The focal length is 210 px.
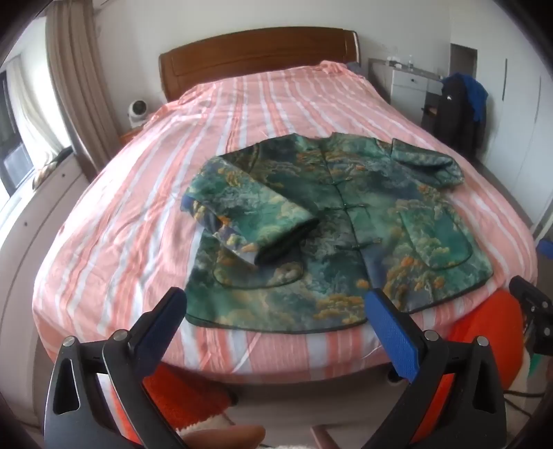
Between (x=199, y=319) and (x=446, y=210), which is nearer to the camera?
(x=199, y=319)

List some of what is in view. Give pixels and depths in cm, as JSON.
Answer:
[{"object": "pink striped cover", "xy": [241, 114], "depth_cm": 99.0}, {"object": "green patterned jacket", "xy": [339, 221], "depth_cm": 37.2}, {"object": "small white fan", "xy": [138, 112], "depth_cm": 151.9}, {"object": "wooden headboard", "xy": [259, 55], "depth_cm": 136.7}]

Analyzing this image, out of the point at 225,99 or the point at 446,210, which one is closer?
the point at 446,210

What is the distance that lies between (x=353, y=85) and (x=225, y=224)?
5.418 feet

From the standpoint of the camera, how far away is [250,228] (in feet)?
1.125

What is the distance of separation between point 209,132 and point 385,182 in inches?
29.21

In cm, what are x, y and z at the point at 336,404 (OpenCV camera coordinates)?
(22.5, 63.2, 55.7)

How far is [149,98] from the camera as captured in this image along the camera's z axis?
158.2cm

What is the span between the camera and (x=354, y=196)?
0.417 meters

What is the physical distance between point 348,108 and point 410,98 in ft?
3.588

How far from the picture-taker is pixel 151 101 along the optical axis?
1.605 meters

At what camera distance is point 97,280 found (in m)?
0.341

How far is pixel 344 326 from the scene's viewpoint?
24.7 cm

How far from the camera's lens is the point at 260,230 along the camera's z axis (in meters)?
0.334

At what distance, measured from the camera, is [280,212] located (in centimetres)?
36.7

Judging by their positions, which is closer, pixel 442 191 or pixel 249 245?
pixel 249 245

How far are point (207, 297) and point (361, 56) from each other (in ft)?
7.702

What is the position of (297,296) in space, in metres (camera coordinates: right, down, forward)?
(0.031, 0.091, 0.283)
